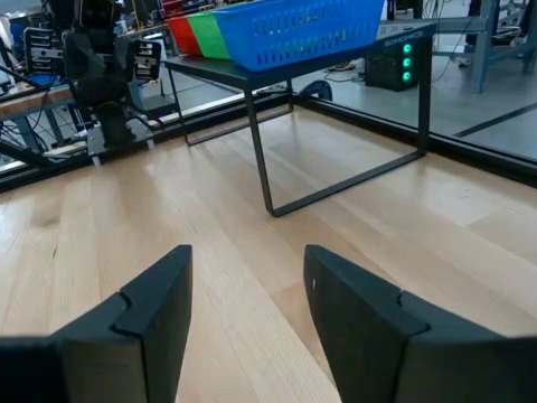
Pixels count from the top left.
the green basket at pixel [212, 43] lateral side vs the fingertips - Left.
the blue basket at pixel [281, 33] lateral side vs the fingertips - Right.
forward gap from the jaw tips along the tool axis to the green basket at pixel [212, 43] - 42 centimetres.
the blue basket at pixel [281, 33] vertical alignment error from the tool axis, hand camera - Up 8 centimetres.
